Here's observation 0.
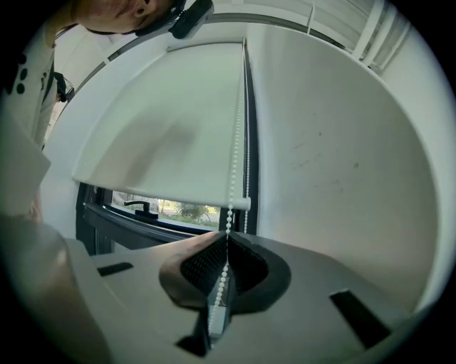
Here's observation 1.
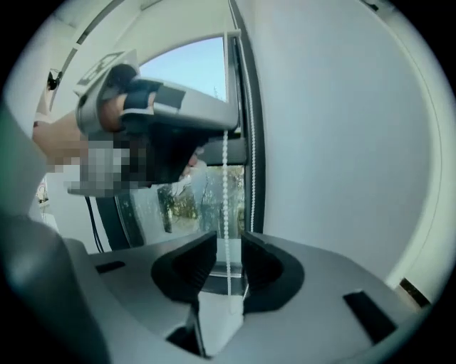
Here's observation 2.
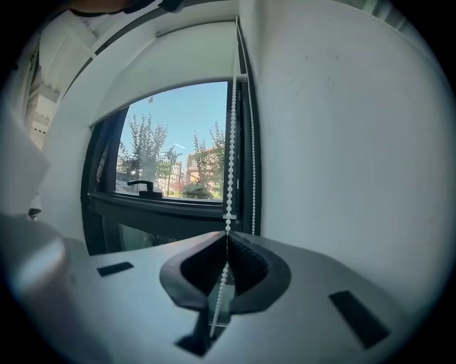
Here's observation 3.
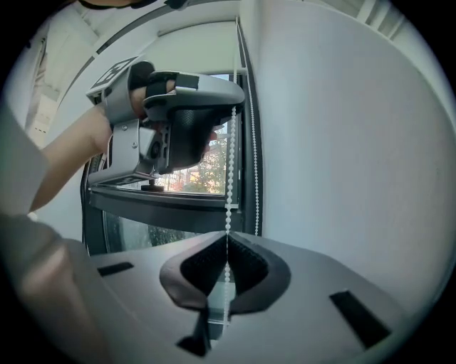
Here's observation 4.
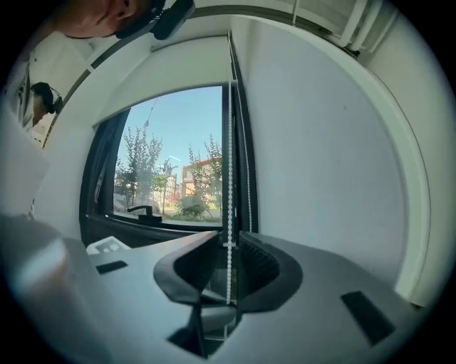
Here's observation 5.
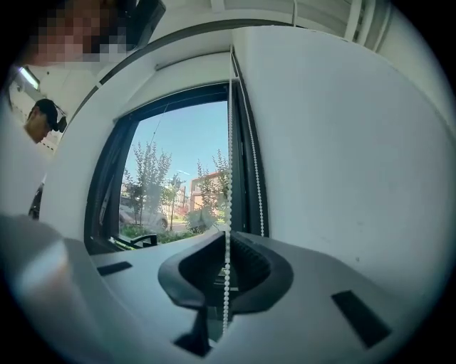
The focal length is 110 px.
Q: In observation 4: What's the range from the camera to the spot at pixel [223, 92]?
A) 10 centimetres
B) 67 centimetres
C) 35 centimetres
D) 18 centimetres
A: C) 35 centimetres
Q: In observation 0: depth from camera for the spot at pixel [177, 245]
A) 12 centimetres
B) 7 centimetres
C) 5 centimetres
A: B) 7 centimetres
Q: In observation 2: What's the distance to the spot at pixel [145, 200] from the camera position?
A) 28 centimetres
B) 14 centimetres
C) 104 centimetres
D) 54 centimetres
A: A) 28 centimetres
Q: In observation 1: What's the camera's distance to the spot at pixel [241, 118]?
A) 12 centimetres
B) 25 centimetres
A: B) 25 centimetres
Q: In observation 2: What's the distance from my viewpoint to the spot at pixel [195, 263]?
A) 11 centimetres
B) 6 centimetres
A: B) 6 centimetres
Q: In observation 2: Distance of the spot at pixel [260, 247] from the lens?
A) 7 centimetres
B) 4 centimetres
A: A) 7 centimetres
